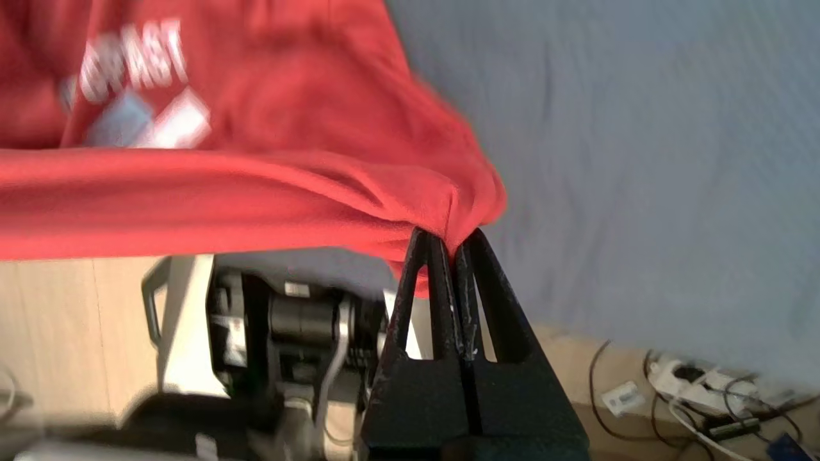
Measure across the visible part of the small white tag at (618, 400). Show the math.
Real size ≈ 7.9 cm
Opposite edges: (607, 407), (638, 390)
Size in the image = √((638 − 607)² + (407 − 390)²) = 35 px
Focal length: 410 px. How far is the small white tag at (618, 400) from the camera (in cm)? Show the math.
Depth = focal length × real size ÷ size in the image = 410 × 7.9 ÷ 35 = 92.5 cm
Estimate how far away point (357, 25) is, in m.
0.213
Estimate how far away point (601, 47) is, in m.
0.224
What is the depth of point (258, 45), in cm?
21.4
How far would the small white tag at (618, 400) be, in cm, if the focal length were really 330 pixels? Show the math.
Depth = focal length × real size ÷ size in the image = 330 × 7.9 ÷ 35 = 74.5 cm
